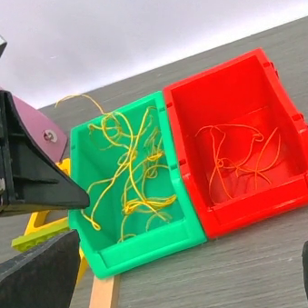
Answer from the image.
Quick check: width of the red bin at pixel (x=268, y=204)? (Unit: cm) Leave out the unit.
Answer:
12.2
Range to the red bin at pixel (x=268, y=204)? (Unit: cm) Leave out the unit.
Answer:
36.8
